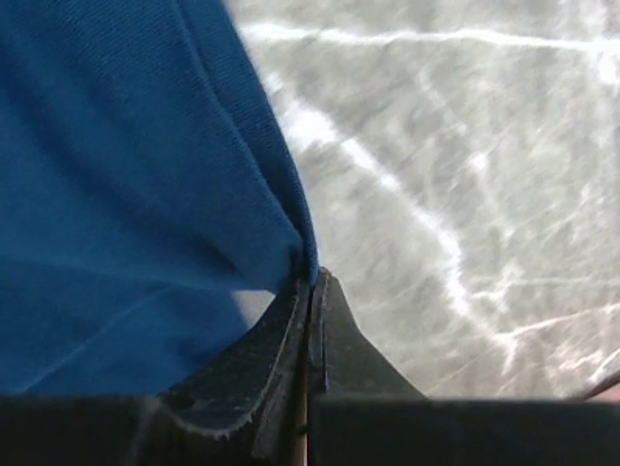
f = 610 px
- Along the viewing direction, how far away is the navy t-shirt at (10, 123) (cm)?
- approximately 15.1 centimetres
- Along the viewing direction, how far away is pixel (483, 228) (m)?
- approximately 0.223 metres
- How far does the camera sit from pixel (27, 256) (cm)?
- approximately 16.4 centimetres
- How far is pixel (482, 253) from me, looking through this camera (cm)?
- approximately 22.9 centimetres
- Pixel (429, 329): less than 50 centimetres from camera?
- yep
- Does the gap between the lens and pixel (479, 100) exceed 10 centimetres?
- yep
